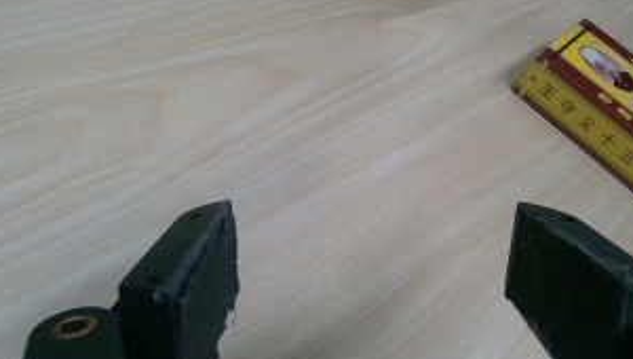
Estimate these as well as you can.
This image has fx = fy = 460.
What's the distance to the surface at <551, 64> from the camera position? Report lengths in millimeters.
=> 209 mm
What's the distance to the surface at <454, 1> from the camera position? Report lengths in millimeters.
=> 262 mm
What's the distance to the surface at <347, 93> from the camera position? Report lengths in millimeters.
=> 199 mm
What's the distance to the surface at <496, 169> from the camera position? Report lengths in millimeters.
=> 196 mm
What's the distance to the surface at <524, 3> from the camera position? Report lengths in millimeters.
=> 282 mm
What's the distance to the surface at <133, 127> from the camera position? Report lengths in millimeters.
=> 164 mm
